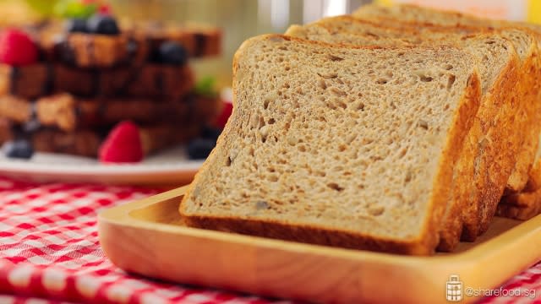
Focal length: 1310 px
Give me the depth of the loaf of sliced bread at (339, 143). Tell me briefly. The camera is separated from the loaf of sliced bread at (339, 143) by 55.9 centimetres.
